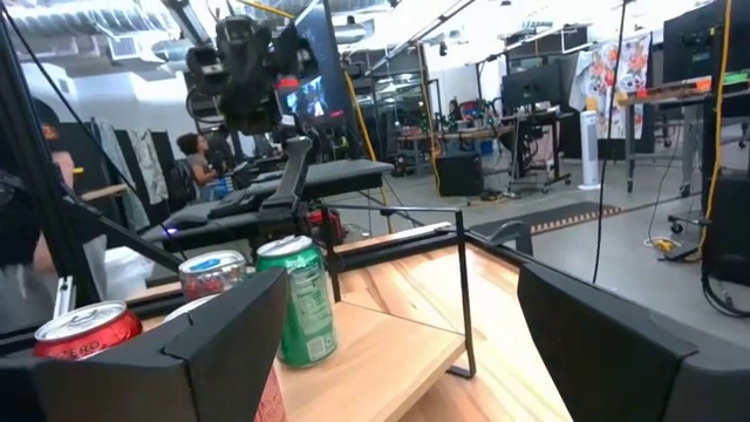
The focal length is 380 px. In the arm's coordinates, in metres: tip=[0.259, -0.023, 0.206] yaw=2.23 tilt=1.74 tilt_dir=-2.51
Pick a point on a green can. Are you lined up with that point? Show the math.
Green can: pixel (299, 299)
Where the gripper would land if it went straight down: below the picture
Gap right in the picture ≈ -0.095 m
Gap up in the picture ≈ 0.235 m
Picture right, in the arm's axes = (cos(yaw), sin(yaw)) = (cos(2.23), sin(2.23)) = (-0.612, 0.790)
Picture up, in the arm's axes = (-sin(yaw), cos(yaw)) = (-0.790, -0.612)
Move = gap right × picture right + gap up × picture up = -0.095 × (-0.612, 0.790) + 0.235 × (-0.790, -0.612) = (-0.128, -0.219) m
New position = tip + move = (0.259, -0.023) + (-0.128, -0.219) = (0.131, -0.242) m
Length of the move = √((-0.128)² + (-0.219)²) = 0.254 m
Lined up (within 0.02 m)? 0.254 ≥ 0.02, so no
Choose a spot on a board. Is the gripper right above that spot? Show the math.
Board: pixel (388, 340)
Where the gripper would land if it went straight down: below the picture
Gap right in the picture ≈ -0.018 m
Gap up in the picture ≈ 0.272 m
Picture right, in the arm's axes = (cos(yaw), sin(yaw)) = (cos(2.23), sin(2.23)) = (-0.612, 0.790)
Picture up, in the arm's axes = (-sin(yaw), cos(yaw)) = (-0.790, -0.612)
Move = gap right × picture right + gap up × picture up = -0.018 × (-0.612, 0.790) + 0.272 × (-0.790, -0.612) = (-0.204, -0.181) m
New position = tip + move = (0.259, -0.023) + (-0.204, -0.181) = (0.055, -0.204) m
Length of the move = √((-0.204)² + (-0.181)²) = 0.273 m
Lined up (within 0.02 m)? 0.273 ≥ 0.02, so no
